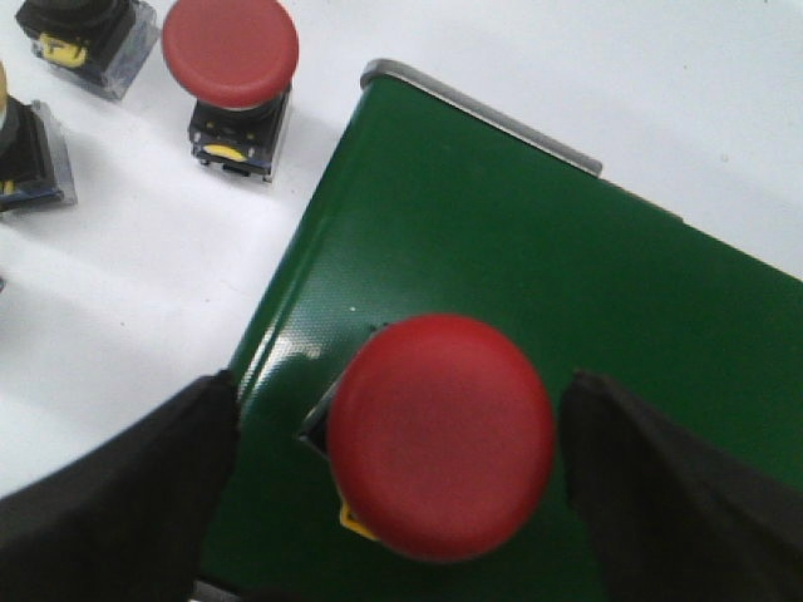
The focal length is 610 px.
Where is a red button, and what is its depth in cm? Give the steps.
Position in the image: (442, 432)
Edge pixels: (358, 354), (524, 521)
Span in pixels = √((524 − 358)² + (521 − 354)²) = 235 px
True span ≈ 4.0 cm
Depth = focal length × true span ÷ span in pixels = 610 × 4.0 ÷ 235 = 10.4 cm
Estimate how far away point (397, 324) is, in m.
0.11
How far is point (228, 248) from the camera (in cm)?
23.9
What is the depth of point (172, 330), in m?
0.23
